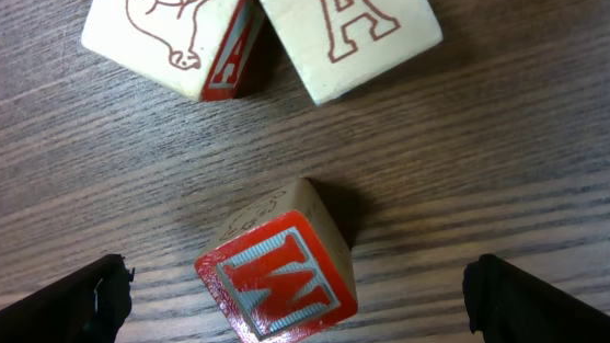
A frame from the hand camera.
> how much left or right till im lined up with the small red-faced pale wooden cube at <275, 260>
Left: 0.6cm.
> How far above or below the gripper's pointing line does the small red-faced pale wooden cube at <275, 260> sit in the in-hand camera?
Up: 1.3cm.
